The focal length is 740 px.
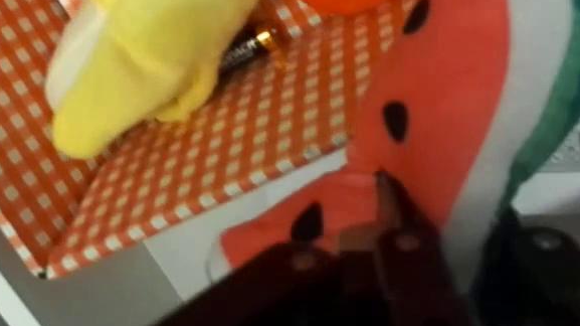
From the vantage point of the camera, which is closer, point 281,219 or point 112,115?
point 281,219

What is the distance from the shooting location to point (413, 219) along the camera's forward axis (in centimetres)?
14.0

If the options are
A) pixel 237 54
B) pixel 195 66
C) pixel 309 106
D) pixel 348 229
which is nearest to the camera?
pixel 348 229

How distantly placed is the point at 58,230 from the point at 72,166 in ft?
0.101

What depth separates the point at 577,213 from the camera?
0.333m

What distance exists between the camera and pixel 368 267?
0.129m

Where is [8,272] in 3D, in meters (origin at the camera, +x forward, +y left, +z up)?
(0.307, 0.115, -0.044)

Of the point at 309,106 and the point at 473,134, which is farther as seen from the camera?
the point at 309,106

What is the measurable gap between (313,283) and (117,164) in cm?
21.9

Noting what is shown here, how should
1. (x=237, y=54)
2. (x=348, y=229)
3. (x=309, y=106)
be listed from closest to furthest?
(x=348, y=229)
(x=309, y=106)
(x=237, y=54)

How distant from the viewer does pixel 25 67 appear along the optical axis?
1.011 ft

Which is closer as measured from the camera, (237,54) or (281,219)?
(281,219)

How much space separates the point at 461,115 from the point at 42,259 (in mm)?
210

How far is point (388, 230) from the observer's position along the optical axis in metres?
0.134

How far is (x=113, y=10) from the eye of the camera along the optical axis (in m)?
0.273

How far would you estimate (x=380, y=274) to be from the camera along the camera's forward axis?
118mm

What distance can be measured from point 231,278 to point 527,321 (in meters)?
0.050

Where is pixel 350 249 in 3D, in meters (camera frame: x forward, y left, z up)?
(0.138, -0.011, -0.016)

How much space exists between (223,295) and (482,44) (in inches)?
2.35

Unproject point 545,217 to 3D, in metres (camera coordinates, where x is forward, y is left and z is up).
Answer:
(0.337, -0.116, -0.025)

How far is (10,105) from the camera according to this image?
0.297 metres

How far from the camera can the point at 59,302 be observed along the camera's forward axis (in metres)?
0.327

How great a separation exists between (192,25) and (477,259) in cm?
17.3
